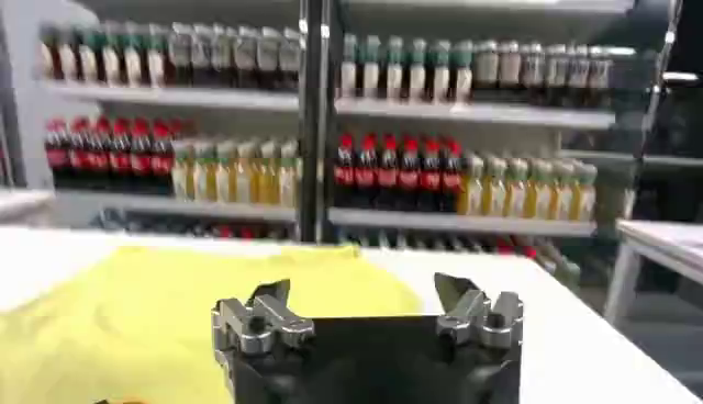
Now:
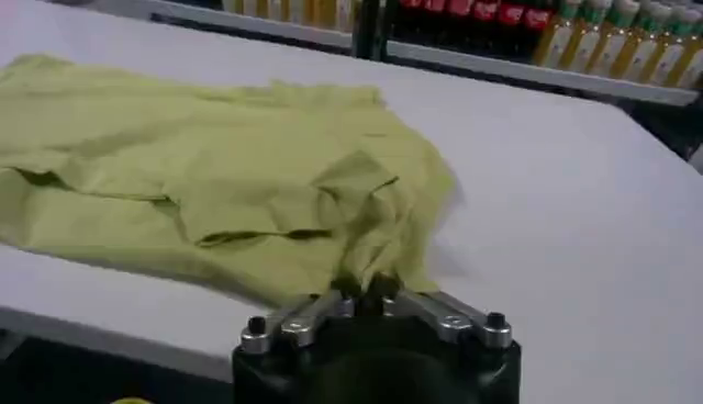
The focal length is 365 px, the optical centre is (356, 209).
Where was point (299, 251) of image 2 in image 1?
out of view
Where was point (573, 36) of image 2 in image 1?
[485, 191]
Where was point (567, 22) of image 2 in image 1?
[477, 181]
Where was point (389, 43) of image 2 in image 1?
[331, 212]
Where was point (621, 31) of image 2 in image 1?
[520, 183]
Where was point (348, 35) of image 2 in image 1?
[292, 210]
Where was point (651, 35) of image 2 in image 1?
[545, 185]
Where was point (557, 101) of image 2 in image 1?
[480, 263]
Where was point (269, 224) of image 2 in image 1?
out of view
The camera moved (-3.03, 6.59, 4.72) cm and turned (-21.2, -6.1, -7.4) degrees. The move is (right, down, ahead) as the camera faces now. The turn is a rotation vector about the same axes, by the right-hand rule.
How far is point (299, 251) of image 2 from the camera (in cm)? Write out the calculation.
Match in image 1: out of view, so can't triangulate
Estimated depth: about 23.6 cm
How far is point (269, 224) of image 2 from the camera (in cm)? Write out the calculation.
Match in image 1: out of view, so can't triangulate
Estimated depth: about 25.1 cm
